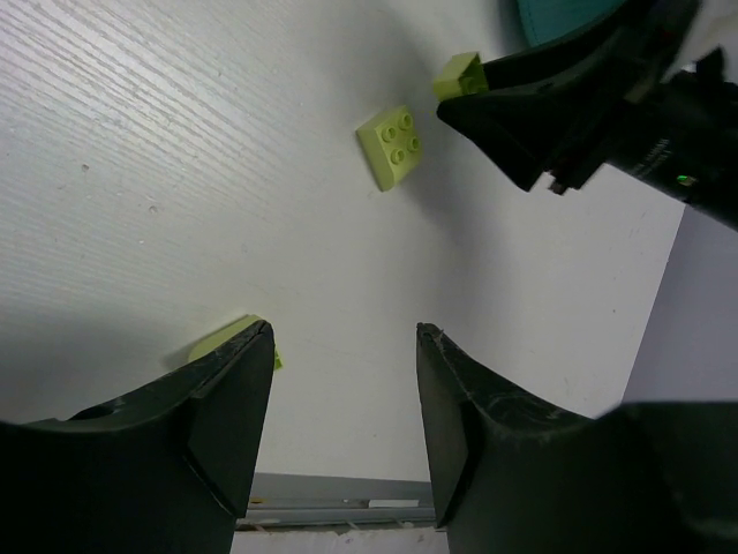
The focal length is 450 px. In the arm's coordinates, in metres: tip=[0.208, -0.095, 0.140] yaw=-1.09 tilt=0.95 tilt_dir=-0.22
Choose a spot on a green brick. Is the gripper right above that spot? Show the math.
Green brick: at (388, 137)
Going straight down, the gripper lands at: (190, 273)
Offset right in the picture ≈ 0.120 m
Offset up in the picture ≈ 0.076 m
Picture right, in the arm's axes = (cos(yaw), sin(yaw)) = (cos(-1.09), sin(-1.09)) = (0.462, -0.887)
Picture up, in the arm's axes = (-sin(yaw), cos(yaw)) = (0.887, 0.462)
Move = offset right · picture right + offset up · picture up = 0.120 · (0.462, -0.887) + 0.076 · (0.887, 0.462) = (0.123, -0.071) m
Target = tip + move = (0.208, -0.095) + (0.123, -0.071) = (0.331, -0.166) m
Distance to move = √(0.123² + (-0.071)²) = 0.142 m
Lined up (within 0.02 m)? 0.142 ≥ 0.02, so no
